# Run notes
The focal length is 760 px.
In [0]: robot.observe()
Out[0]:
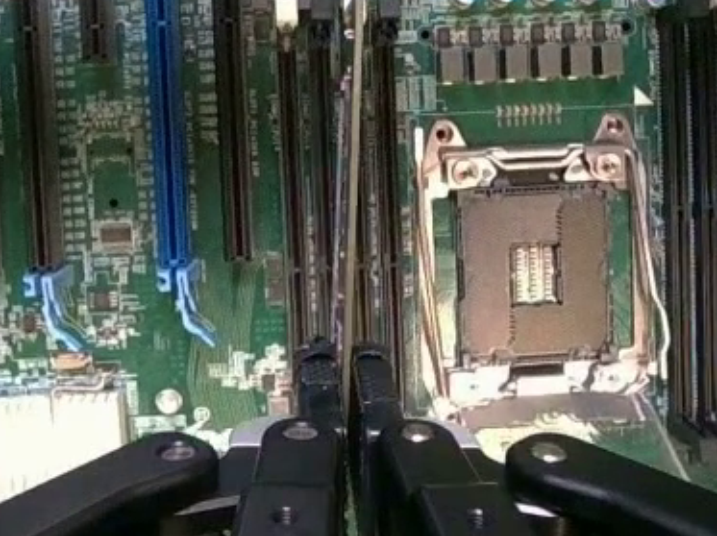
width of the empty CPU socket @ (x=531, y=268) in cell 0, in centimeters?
4.9 cm

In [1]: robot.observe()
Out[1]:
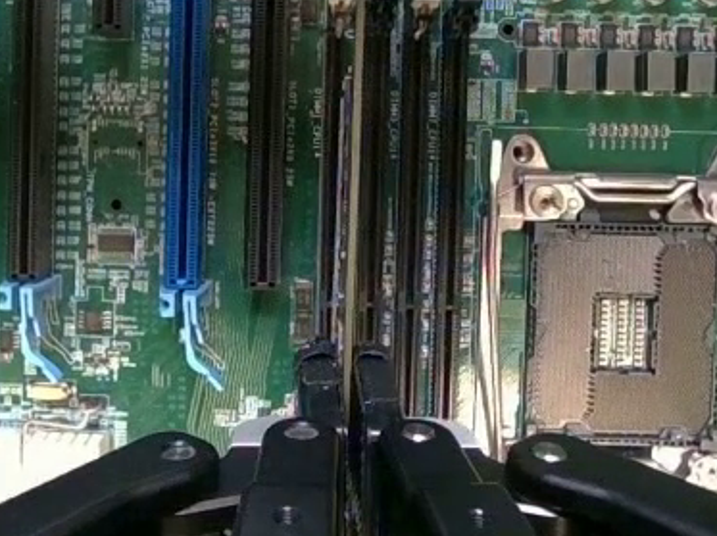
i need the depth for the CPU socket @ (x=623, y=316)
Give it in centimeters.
19.9 cm

